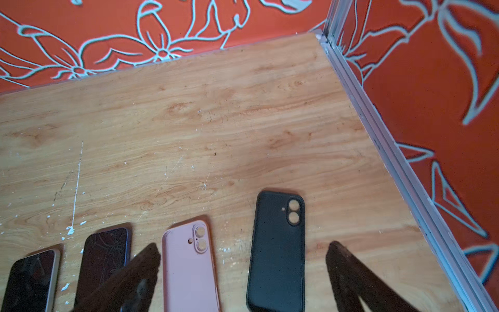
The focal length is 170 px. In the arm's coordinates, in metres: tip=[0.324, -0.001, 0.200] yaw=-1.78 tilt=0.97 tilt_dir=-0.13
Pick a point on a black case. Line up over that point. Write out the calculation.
Black case: at (276, 278)
Spot straight below the gripper: (257, 253)
Offset right in the picture: about 0.025 m
Offset up in the picture: about -0.027 m
Picture right, in the arm's axes = (cos(yaw), sin(yaw)) = (cos(-1.78), sin(-1.78)) = (-0.208, -0.978)
Picture up, in the arm's axes = (-sin(yaw), cos(yaw)) = (0.978, -0.208)
Move = offset right * picture right + offset up * picture up = 0.025 * (-0.208, -0.978) + (-0.027) * (0.978, -0.208) = (-0.032, -0.019) m
New position = tip + move = (0.324, -0.001) + (-0.032, -0.019) = (0.292, -0.020) m
Distance to move = sqrt((-0.032)^2 + (-0.019)^2) = 0.037 m
Lined up already (within 0.02 m)? 0.037 >= 0.02, so no
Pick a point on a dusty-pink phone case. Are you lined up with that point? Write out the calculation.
Dusty-pink phone case: at (189, 278)
Spot straight below the gripper: (257, 253)
Offset right in the picture: about -0.098 m
Offset up in the picture: about -0.030 m
Picture right, in the arm's axes = (cos(yaw), sin(yaw)) = (cos(-1.78), sin(-1.78)) = (-0.208, -0.978)
Picture up, in the arm's axes = (-sin(yaw), cos(yaw)) = (0.978, -0.208)
Move = offset right * picture right + offset up * picture up = -0.098 * (-0.208, -0.978) + (-0.030) * (0.978, -0.208) = (-0.009, 0.102) m
New position = tip + move = (0.324, -0.001) + (-0.009, 0.102) = (0.315, 0.101) m
Distance to move = sqrt((-0.009)^2 + 0.102^2) = 0.102 m
Lined up (within 0.02 m)? 0.102 >= 0.02, so no
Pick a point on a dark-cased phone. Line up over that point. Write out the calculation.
Dark-cased phone: at (39, 290)
Spot straight below the gripper: (257, 253)
Offset right in the picture: about -0.321 m
Offset up in the picture: about -0.049 m
Picture right, in the arm's axes = (cos(yaw), sin(yaw)) = (cos(-1.78), sin(-1.78)) = (-0.208, -0.978)
Picture up, in the arm's axes = (-sin(yaw), cos(yaw)) = (0.978, -0.208)
Move = offset right * picture right + offset up * picture up = -0.321 * (-0.208, -0.978) + (-0.049) * (0.978, -0.208) = (0.019, 0.324) m
New position = tip + move = (0.324, -0.001) + (0.019, 0.324) = (0.343, 0.323) m
Distance to move = sqrt(0.019^2 + 0.324^2) = 0.325 m
Lined up already (within 0.02 m)? 0.325 >= 0.02, so no
